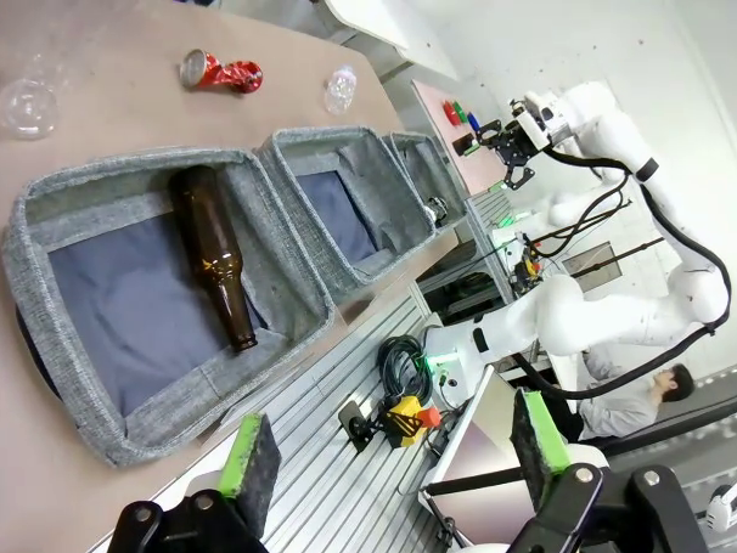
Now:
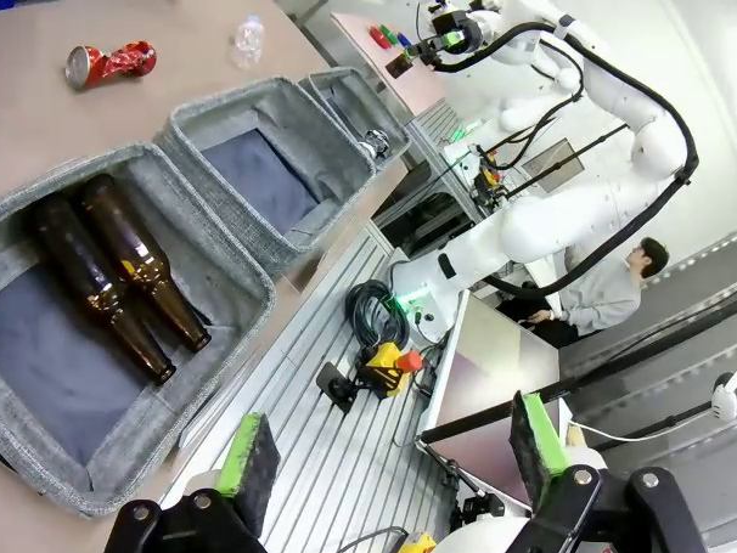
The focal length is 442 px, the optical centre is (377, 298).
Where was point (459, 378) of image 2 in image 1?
[470, 445]
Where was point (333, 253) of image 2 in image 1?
[383, 299]
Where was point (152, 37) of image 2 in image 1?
[258, 62]
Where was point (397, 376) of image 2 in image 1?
[416, 426]
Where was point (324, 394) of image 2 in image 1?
[343, 429]
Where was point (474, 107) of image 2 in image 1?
[527, 198]
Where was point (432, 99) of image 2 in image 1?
[489, 182]
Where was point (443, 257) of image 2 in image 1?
[477, 331]
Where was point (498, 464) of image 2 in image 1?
[491, 531]
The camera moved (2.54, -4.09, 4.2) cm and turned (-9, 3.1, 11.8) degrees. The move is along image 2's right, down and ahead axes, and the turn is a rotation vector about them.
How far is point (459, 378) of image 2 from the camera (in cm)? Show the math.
Match in image 1: (470, 445)
Lens distortion: too large to triangulate
Depth by eye ≈ 98.4 cm
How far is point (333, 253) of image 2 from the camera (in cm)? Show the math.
Match in image 1: (383, 299)
Lens distortion: small
Corrected for the turn = (383, 299) rotated by (9, -3.1, -11.8) degrees = (352, 231)
Shift in y = 231 - 253 = -22 px
Pixels from centre = 231 - 298 = -67 px
Depth = (focal length * move down - pixels from centre * move ahead) / shift = (442 * (-4.09) - (-67) * 4.2) / (-22) = (-1807.78 - (-281.4)) / (-22) = -1526.38 / (-22) = 69.4 cm
